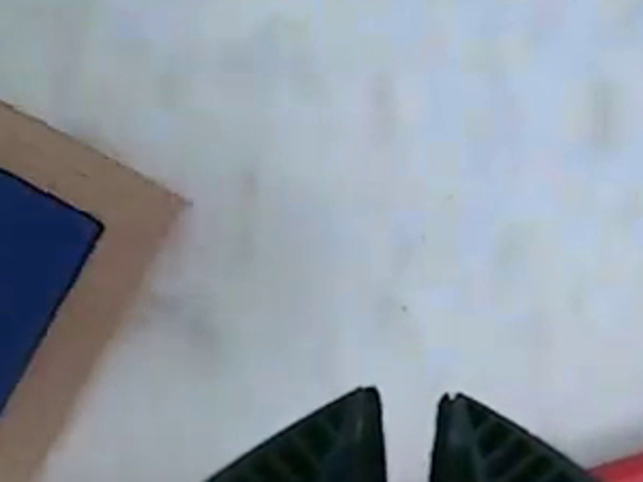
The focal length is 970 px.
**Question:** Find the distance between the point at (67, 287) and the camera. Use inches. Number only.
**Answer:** 6

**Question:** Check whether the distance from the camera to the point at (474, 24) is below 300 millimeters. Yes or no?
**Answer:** Yes

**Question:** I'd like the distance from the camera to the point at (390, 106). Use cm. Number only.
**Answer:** 16

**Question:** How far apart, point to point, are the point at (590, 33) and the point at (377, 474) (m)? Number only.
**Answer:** 0.09

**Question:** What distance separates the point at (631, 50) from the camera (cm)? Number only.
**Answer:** 16

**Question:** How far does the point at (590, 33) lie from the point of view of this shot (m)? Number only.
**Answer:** 0.16

